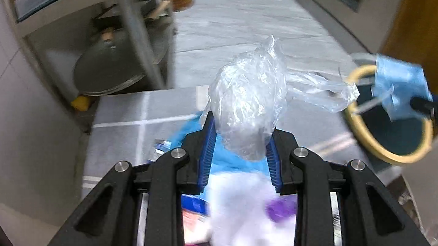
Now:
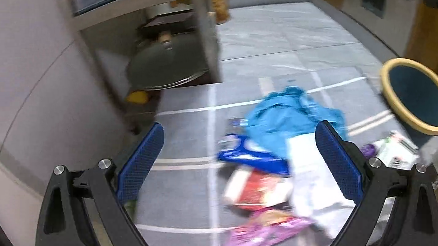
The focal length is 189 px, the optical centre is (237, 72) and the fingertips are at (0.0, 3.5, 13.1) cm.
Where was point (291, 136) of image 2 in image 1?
[218, 170]
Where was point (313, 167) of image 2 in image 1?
[236, 207]
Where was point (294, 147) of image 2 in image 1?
[215, 184]
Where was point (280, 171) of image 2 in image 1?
[198, 211]
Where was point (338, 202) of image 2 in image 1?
out of view
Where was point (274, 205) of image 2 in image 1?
[194, 243]
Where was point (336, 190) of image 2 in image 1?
[261, 233]
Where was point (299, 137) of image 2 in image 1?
[222, 173]
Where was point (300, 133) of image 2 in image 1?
[230, 167]
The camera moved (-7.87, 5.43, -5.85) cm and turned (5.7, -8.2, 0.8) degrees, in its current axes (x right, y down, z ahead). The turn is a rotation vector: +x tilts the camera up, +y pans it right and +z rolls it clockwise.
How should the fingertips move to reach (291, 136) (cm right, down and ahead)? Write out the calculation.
Same point in image 1: (218, 170)
Lens distortion: too large to triangulate
Depth ≈ 26.8 cm
Right of the camera ≈ 8.2 cm
Down from the camera ≈ 9.8 cm
From the fingertips = (right, down, depth) − fingertips = (8.2, 9.8, 26.8) − (0.0, 3.5, 13.1) = (8.2, 6.3, 13.7) cm
If I closed now, would that point be between the fingertips? no
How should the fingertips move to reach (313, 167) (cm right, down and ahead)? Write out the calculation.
Same point in image 1: (236, 207)
Lens distortion: too large to triangulate
Depth ≈ 22.2 cm
Right of the camera ≈ 10.5 cm
Down from the camera ≈ 13.2 cm
From the fingertips = (right, down, depth) − fingertips = (10.5, 13.2, 22.2) − (0.0, 3.5, 13.1) = (10.5, 9.7, 9.1) cm
If I closed now, would that point be between the fingertips? no
